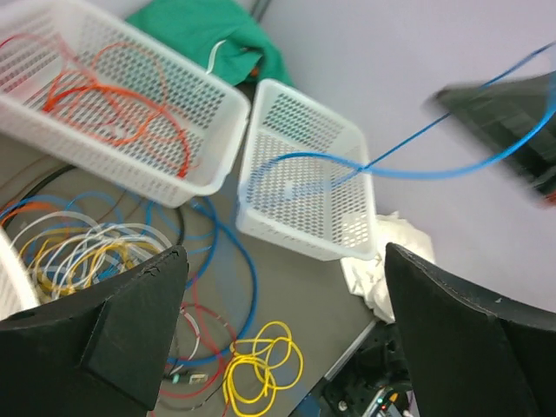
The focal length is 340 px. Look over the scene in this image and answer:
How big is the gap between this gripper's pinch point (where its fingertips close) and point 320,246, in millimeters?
381

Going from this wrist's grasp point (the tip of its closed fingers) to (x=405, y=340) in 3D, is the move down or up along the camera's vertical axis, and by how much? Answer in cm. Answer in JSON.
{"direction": "down", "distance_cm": 2.9}

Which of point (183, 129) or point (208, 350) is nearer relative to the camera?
point (208, 350)

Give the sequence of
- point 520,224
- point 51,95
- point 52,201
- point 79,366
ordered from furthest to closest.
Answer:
point 520,224 > point 51,95 > point 52,201 > point 79,366

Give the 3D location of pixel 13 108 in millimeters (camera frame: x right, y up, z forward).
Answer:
(-300, 112, 374)

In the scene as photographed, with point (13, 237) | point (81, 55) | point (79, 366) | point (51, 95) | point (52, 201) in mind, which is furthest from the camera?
point (81, 55)

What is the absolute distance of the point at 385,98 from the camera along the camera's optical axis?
2.353 feet

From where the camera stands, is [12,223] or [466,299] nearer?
[466,299]

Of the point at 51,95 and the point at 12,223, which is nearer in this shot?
the point at 12,223

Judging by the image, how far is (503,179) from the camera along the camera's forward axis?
0.62 meters

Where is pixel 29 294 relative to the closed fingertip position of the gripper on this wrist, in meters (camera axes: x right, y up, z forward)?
(-0.242, -0.063, 0.170)

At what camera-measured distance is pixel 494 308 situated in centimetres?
7.8

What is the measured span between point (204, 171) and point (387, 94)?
0.43 metres

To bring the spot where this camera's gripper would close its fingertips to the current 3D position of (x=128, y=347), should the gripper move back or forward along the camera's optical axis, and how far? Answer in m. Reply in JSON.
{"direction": "back", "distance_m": 0.055}

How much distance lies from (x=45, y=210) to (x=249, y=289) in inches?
12.00

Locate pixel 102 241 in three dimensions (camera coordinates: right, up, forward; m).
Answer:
(-0.242, -0.043, 0.451)

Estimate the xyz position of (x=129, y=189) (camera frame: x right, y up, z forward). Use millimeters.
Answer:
(-235, 30, 520)

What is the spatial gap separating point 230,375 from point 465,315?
1.427 ft

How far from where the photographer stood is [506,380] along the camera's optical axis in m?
0.07

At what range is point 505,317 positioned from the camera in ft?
0.23

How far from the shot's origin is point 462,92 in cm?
20.2

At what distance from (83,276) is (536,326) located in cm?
47.1

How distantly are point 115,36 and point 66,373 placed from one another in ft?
2.07

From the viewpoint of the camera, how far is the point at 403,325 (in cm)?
12.4

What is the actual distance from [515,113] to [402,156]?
1.819 feet

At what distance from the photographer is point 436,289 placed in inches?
3.80

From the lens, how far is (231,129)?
0.57m
